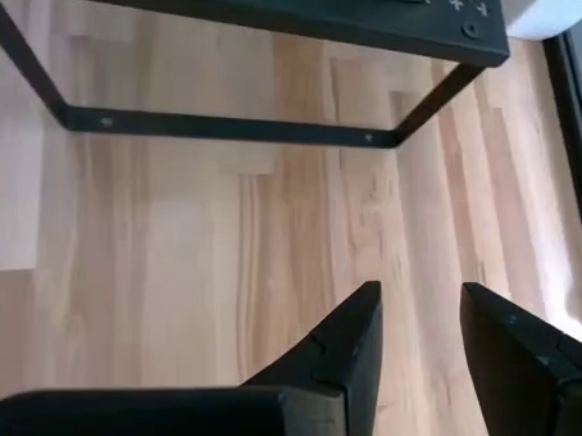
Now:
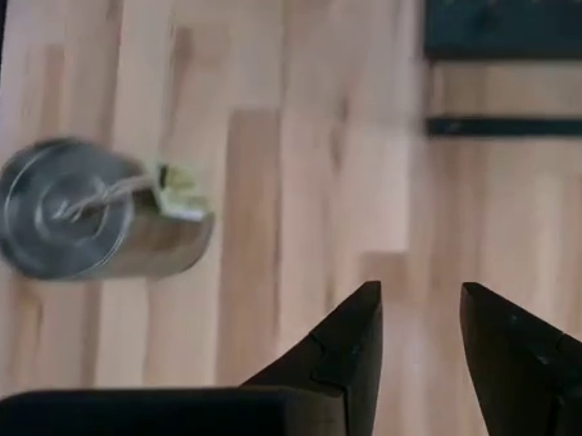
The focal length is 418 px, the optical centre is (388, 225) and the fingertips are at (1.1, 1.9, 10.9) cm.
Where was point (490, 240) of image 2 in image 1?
[153, 246]
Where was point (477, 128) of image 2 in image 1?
[136, 126]
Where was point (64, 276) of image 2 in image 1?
out of view
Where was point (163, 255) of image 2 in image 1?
out of view
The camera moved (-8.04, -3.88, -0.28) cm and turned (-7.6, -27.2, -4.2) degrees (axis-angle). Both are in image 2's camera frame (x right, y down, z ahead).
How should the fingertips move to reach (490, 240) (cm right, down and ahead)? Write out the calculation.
Match in image 1: (153, 246)
Lens distortion: small
Without the rotation = (153, 246) rotated by (7.6, 27.2, 4.2) degrees = (373, 182)
Disparity in x = 373 − 490 = -117 px
Pixels from centre = 373 − 388 = -15 px
Depth = (focal length × move right − pixels from centre × move ahead) / disparity = (418 × (-8.04) − (-15) × (-0.28)) / (-117) = (-3360.72 − 4.2) / (-117) = -3364.92 / (-117) = 28.8 cm
Right of the camera = (x − centre x) × depth / focal length = (490 − 388) × 28.8 / 418 = 7.0 cm
Down from the camera = (y − centre y) × depth / focal length = (240 − 225) × 28.8 / 418 = 1.0 cm
From the fingertips = (right, down, depth) − fingertips = (7.0, 1.0, 28.8) − (1.1, 1.9, 10.9) = (5.9, -0.9, 17.9) cm
Between the fingers? no
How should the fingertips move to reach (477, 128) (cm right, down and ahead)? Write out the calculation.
Match in image 1: (136, 126)
Lens distortion: small
Without the rotation = (136, 126) rotated by (7.6, 27.2, 4.2) degrees = (364, 74)
Disparity in x = 364 − 477 = -113 px
Pixels from centre = 364 − 388 = -24 px
Depth = (focal length × move right − pixels from centre × move ahead) / disparity = (418 × (-8.04) − (-24) × (-0.28)) / (-113) = (-3360.72 − 6.72) / (-113) = -3367.44 / (-113) = 29.8 cm
Right of the camera = (x − centre x) × depth / focal length = (477 − 388) × 29.8 / 418 = 6.3 cm
Down from the camera = (y − centre y) × depth / focal length = (128 − 225) × 29.8 / 418 = -6.9 cm
From the fingertips = (right, down, depth) − fingertips = (6.3, -6.9, 29.8) − (1.1, 1.9, 10.9) = (5.2, -8.8, 18.9) cm
Between the fingers? no
